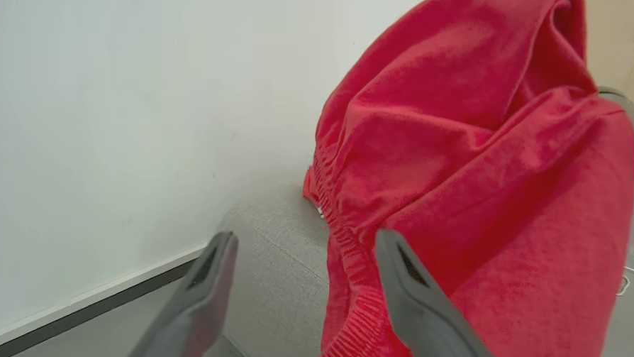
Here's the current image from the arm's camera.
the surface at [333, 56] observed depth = 975 mm
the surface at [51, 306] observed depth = 600 mm
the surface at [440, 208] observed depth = 165 mm
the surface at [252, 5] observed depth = 716 mm
